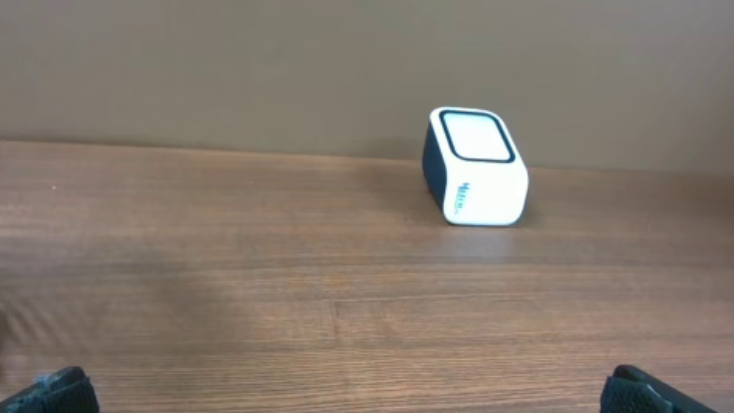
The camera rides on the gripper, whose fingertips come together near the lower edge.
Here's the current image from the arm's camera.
would 0.5 m of forward travel leave the gripper short of the scanner Answer: nope
left or right of the jaws: the scanner Answer: right
